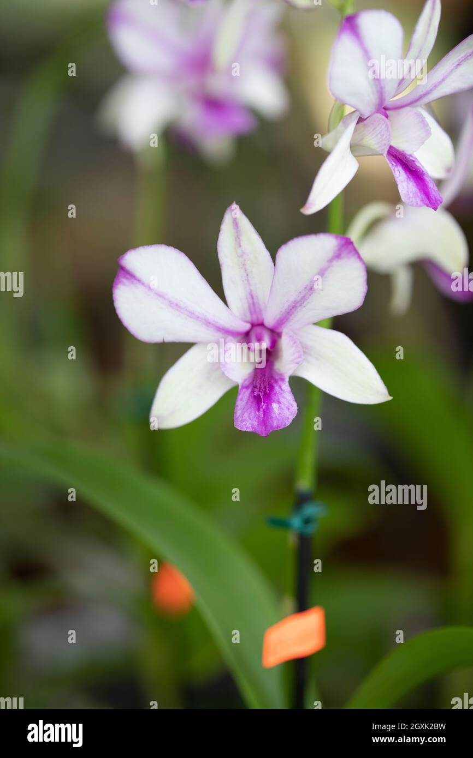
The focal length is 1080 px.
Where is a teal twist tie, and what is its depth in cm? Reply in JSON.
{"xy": [301, 518], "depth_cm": 28.1}
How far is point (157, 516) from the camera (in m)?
0.293
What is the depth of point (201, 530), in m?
0.296
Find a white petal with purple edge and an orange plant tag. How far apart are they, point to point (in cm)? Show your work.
White petal with purple edge: pixel (169, 298), depth ≈ 24.6 cm
Orange plant tag: pixel (295, 637), depth ≈ 27.9 cm
Gap in the image plane ≈ 9.1 cm
Depth gap = 27.9 - 24.6 = 3.3 cm
Distance = sqrt(gap in the image plane^2 + depth gap^2) = sqrt(9.1^2 + 3.3^2) = 9.7 cm
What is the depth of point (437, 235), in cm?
28.9
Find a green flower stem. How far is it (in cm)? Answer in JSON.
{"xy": [312, 458], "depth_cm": 28.3}
